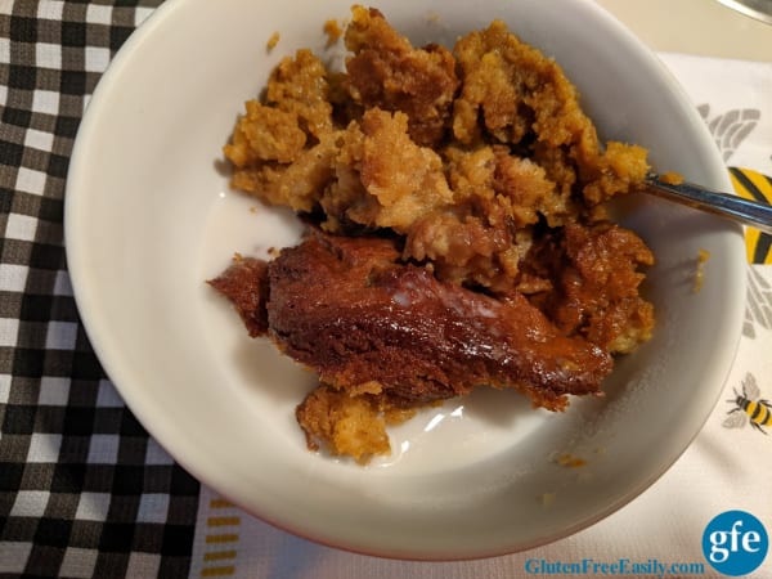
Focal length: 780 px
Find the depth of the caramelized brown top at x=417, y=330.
Around 0.176 m
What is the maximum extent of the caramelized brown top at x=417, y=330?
Around 0.079 m
